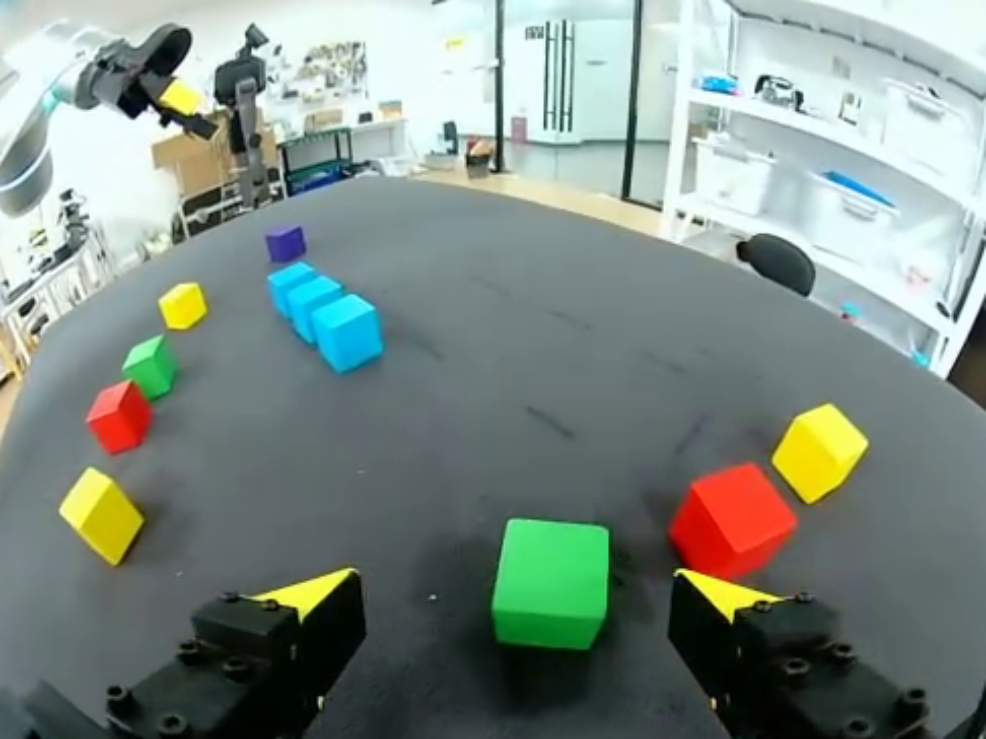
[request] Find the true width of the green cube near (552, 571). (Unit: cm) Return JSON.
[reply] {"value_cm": 2.9}
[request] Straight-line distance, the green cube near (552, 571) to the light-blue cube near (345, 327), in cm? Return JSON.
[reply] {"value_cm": 17.0}
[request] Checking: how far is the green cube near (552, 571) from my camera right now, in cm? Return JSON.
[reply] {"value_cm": 11.1}
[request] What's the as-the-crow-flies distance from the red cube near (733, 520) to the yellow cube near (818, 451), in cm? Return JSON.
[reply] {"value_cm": 6.9}
